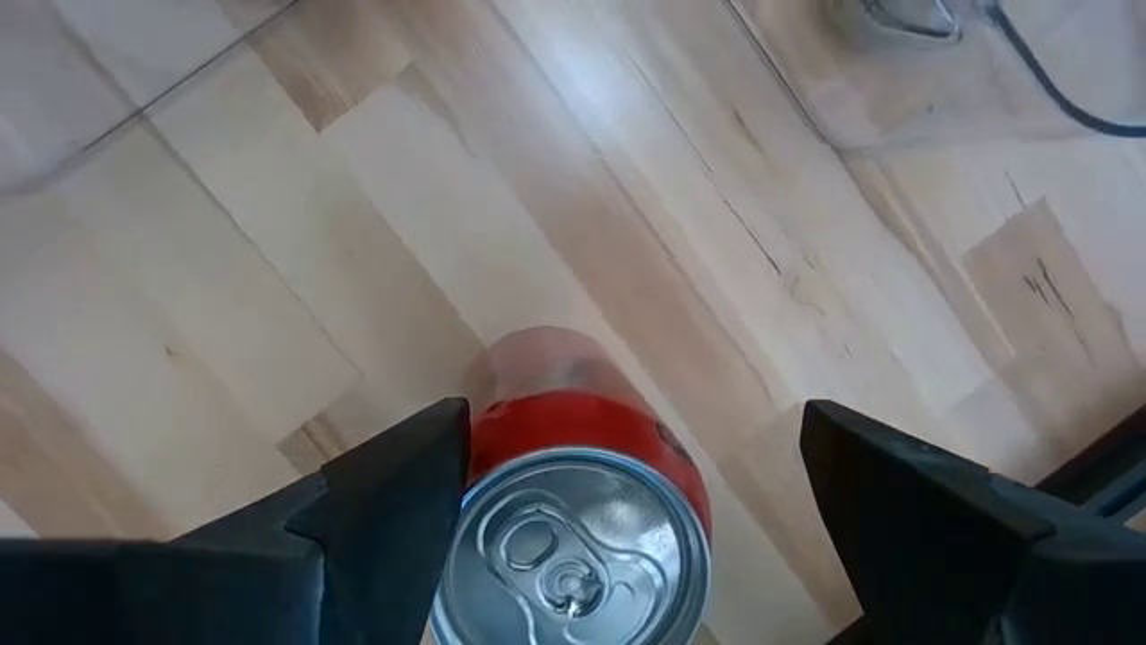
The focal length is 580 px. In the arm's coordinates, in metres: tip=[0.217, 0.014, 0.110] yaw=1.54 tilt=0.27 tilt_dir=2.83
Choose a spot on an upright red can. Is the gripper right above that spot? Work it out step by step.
Upright red can: pixel (577, 520)
Spot straight below the gripper: (637, 423)
Error right in the picture: about -0.012 m
Error up in the picture: about -0.016 m
Picture right, in the arm's axes = (cos(yaw), sin(yaw)) = (cos(1.54), sin(1.54)) = (0.031, 1.000)
Picture up, in the arm's axes = (-sin(yaw), cos(yaw)) = (-1.000, 0.031)
Move = error right * picture right + error up * picture up = -0.012 * (0.031, 1.000) + (-0.016) * (-1.000, 0.031) = (0.016, -0.012) m
Target = tip + move = (0.217, 0.014) + (0.016, -0.012) = (0.233, 0.002) m
Distance to move = sqrt(0.016^2 + (-0.012)^2) = 0.02000 m
Lined up (within 0.02 m)? 0.02000 >= 0.02, so no
